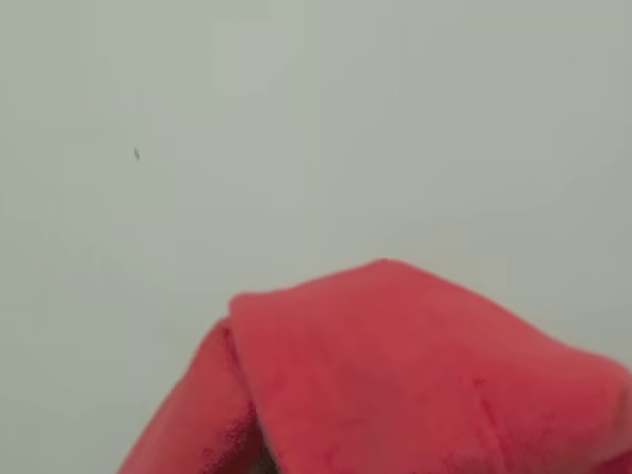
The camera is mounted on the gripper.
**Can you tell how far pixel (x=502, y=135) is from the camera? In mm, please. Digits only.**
632

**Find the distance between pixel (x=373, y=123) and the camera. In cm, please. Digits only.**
61.9

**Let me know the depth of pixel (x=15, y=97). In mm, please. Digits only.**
584

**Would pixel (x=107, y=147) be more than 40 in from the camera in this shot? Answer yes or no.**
no

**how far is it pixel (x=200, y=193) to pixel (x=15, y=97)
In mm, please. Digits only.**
155

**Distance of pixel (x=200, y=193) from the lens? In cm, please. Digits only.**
61.3

